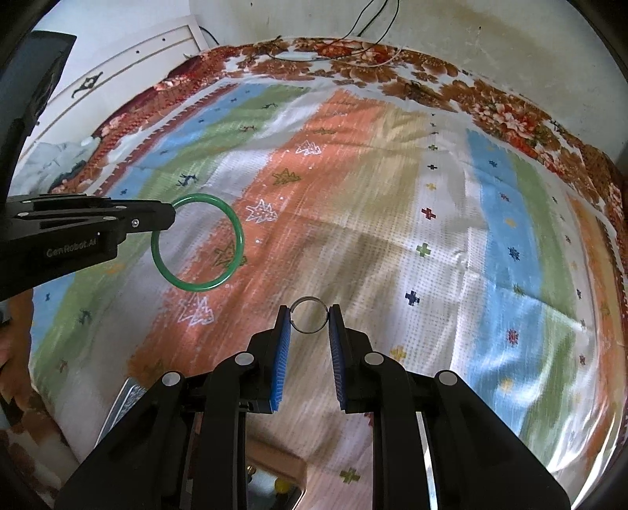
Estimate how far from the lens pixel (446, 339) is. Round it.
19 centimetres

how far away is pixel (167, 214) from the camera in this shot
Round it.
14 centimetres

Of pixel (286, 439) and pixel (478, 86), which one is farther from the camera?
pixel (478, 86)

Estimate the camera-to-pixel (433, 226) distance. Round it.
26 centimetres

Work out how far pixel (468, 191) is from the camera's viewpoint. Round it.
29 centimetres

